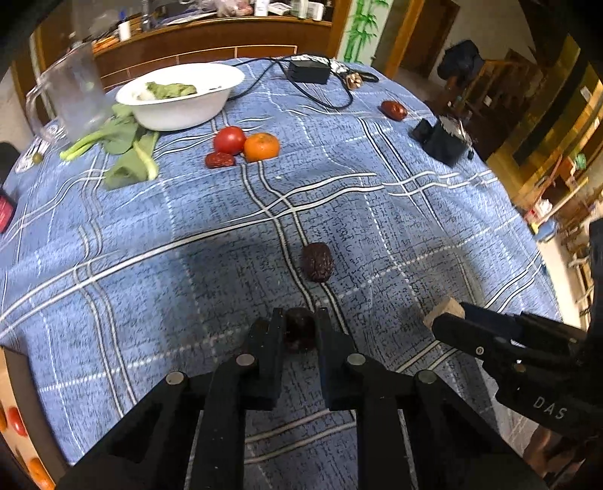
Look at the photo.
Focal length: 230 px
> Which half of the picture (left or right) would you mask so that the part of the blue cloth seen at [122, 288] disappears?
left
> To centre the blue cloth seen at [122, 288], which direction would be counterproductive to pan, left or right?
right
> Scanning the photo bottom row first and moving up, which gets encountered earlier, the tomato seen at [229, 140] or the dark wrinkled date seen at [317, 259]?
the dark wrinkled date
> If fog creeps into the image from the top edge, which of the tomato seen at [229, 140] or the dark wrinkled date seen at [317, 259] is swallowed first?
the tomato
